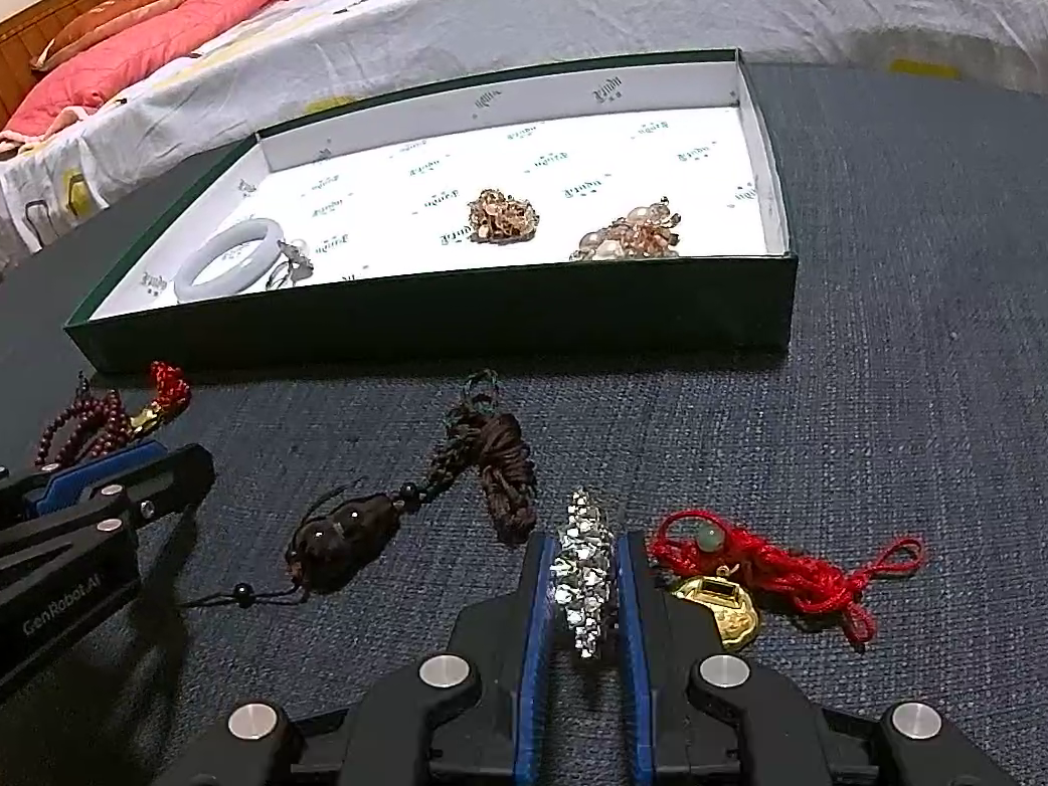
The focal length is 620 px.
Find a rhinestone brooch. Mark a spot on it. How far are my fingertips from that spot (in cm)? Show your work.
Where the fingertips would meet: at (591, 569), depth ~ 12.9 cm
Rhinestone brooch: at (584, 585), depth ~ 12.1 cm
Forward = object depth - fingertip depth = 12.1 - 12.9 = -0.8 cm
Right of the fingertips ~ -0.1 cm
Down from the fingertips ~ 0.1 cm
Distance = sqrt(forward**2 + right**2 + down**2) = sqrt((-0.8)**2 + (-0.1)**2 + 0.1**2) = 0.8 cm
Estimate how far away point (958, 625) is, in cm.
11.7
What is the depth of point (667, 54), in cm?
30.3
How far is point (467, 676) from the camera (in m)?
0.08
